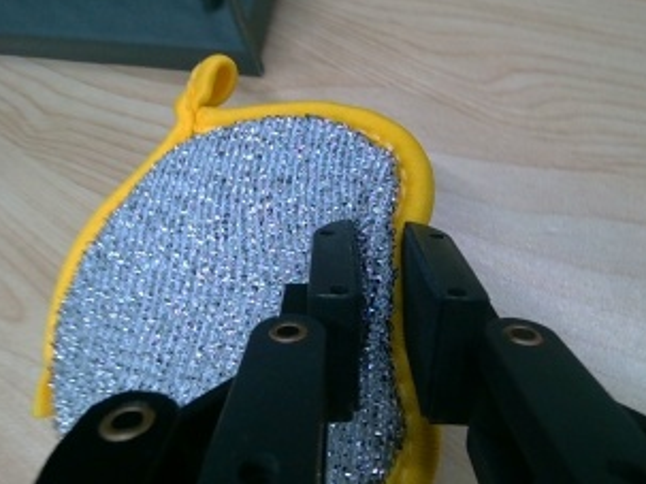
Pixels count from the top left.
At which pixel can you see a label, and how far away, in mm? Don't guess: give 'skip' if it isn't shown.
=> skip
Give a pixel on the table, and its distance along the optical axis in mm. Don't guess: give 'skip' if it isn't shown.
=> column 638, row 150, 136 mm
